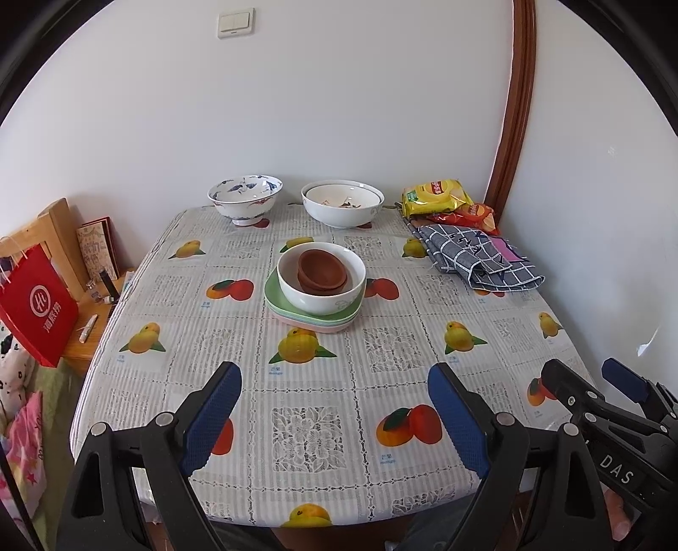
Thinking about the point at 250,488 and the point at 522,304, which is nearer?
the point at 250,488

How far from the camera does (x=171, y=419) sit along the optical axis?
0.229ft

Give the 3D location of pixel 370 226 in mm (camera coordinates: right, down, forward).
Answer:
(86, -163, 605)

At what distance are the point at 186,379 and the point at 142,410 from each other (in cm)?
7.9

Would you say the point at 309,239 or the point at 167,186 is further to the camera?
the point at 167,186

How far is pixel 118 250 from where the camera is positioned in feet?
2.234

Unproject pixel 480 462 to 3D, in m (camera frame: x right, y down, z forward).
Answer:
(0.046, 0.053, 0.061)

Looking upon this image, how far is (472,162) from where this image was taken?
0.662m

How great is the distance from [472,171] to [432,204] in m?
0.271

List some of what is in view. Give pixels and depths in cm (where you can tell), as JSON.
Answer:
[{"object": "fruit-print tablecloth", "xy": [382, 348], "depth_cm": 35.4}, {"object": "blue-patterned bowl", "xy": [245, 204], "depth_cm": 49.6}, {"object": "big white bowl", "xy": [342, 210], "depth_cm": 51.7}, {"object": "folded checked cloth", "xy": [479, 259]}, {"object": "red paper bag", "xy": [36, 305]}]

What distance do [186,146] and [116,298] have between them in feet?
1.602

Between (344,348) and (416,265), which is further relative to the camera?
(416,265)

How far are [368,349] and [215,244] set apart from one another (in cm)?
38.6

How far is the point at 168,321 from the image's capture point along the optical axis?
0.352 m

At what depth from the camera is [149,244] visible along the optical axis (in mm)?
700

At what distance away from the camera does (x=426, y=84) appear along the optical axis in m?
0.498

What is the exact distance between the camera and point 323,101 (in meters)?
0.524

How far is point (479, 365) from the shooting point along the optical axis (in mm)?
335
